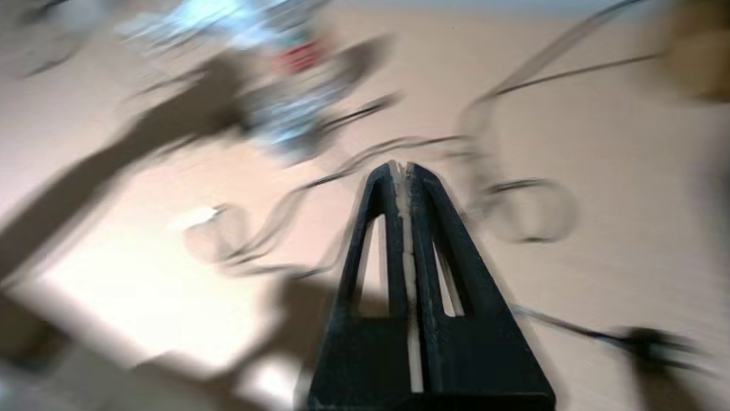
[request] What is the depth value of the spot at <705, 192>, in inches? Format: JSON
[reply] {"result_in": 15.1}
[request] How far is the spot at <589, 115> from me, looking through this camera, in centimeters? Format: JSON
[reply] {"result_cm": 45.7}
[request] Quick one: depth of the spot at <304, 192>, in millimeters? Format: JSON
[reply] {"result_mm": 502}
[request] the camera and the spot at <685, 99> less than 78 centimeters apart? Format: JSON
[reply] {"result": true}
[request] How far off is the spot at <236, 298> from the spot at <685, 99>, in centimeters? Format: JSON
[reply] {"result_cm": 48.1}
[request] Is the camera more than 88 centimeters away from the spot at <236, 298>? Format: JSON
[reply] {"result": false}
